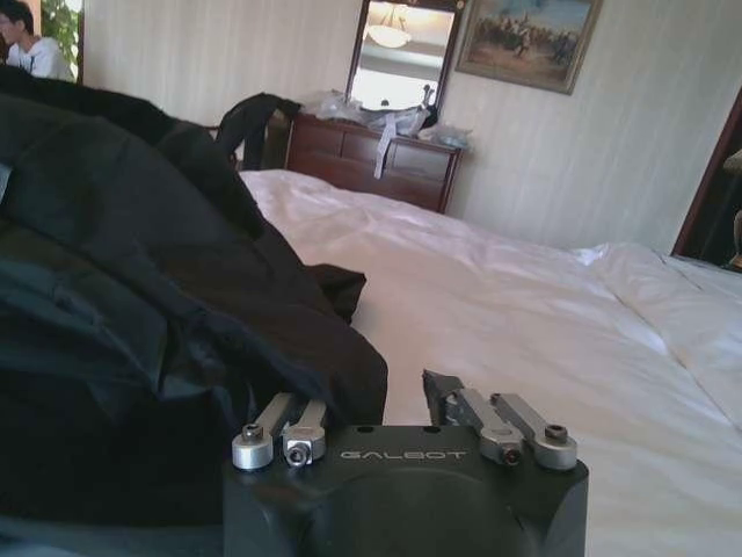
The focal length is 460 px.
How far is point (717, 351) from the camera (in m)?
0.552
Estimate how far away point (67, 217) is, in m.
0.218
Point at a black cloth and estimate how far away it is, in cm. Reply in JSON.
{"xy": [160, 310], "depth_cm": 21.7}
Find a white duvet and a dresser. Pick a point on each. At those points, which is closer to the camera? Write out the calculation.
White duvet: pixel (617, 339), depth ≈ 59.2 cm
Dresser: pixel (333, 151), depth ≈ 305.7 cm
Comparison: 59.2 < 305.7
Answer: white duvet
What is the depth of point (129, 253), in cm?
22.1
